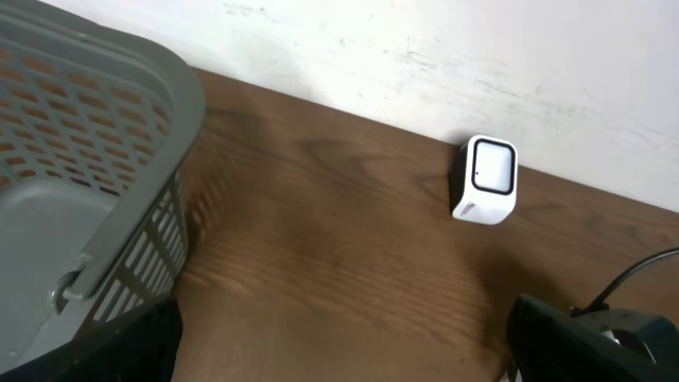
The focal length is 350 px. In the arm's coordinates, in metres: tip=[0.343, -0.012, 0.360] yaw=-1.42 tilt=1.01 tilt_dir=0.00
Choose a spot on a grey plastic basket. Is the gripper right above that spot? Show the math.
Grey plastic basket: at (102, 101)
Where the gripper would land: (267, 375)
Offset right in the image ~ -0.184 m
Offset up in the image ~ 0.209 m
Image right, in the arm's axes = (cos(yaw), sin(yaw)) = (cos(-1.42), sin(-1.42)) = (0.150, -0.989)
Image up, in the arm's axes = (-sin(yaw), cos(yaw)) = (0.989, 0.150)
Move = offset right * image right + offset up * image up = -0.184 * (0.150, -0.989) + 0.209 * (0.989, 0.150) = (0.179, 0.213) m
New position = tip + move = (0.343, -0.012) + (0.179, 0.213) = (0.522, 0.201) m
Distance to move = sqrt(0.179**2 + 0.213**2) = 0.278 m
Lined up (within 0.02 m)? 0.278 >= 0.02, so no
